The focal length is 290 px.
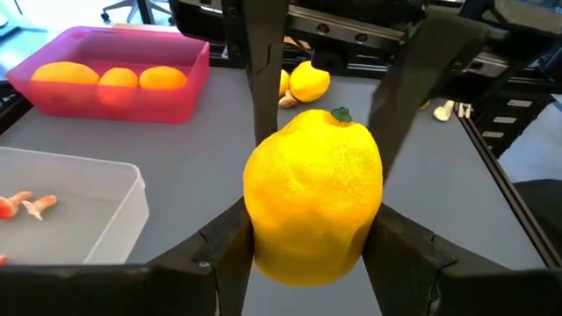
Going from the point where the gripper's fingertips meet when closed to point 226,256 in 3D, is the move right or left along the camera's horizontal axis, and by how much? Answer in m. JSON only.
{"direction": "left", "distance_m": 0.023}

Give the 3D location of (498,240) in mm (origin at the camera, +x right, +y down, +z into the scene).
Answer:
(256, 95, 336)

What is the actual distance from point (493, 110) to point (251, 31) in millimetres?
668

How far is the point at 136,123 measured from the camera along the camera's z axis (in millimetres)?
439

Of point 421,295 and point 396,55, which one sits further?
point 396,55

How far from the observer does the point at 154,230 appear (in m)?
0.319

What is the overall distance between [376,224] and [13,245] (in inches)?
15.06

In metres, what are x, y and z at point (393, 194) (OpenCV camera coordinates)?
(0.145, 0.044, 0.374)

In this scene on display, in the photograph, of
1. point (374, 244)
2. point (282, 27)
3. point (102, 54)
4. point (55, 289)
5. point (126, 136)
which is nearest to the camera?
point (55, 289)

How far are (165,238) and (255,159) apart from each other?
0.870ft

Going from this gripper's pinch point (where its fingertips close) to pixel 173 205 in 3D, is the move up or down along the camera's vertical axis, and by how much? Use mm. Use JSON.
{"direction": "down", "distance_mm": 35}

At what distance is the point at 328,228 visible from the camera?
0.085m

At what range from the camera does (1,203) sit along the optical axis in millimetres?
305

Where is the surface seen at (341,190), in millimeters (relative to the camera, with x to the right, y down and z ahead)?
(17, 9, 83)

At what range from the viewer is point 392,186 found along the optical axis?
38.3cm

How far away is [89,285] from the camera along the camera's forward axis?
3.8 centimetres

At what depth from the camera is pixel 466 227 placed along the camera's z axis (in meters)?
0.345

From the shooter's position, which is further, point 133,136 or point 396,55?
point 133,136

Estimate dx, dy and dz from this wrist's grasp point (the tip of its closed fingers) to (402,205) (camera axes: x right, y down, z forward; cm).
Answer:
(14.2, 3.8, 25.2)

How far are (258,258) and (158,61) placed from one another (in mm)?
548

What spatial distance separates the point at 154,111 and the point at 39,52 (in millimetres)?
210

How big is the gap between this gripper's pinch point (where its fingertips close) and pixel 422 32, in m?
0.085

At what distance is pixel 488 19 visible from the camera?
0.404ft

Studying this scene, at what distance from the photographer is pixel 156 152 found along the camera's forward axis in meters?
0.401

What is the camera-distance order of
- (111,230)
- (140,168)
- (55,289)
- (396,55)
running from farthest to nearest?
(140,168) > (111,230) > (396,55) > (55,289)

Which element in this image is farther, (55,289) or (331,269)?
(331,269)

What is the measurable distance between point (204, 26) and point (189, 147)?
0.888ft
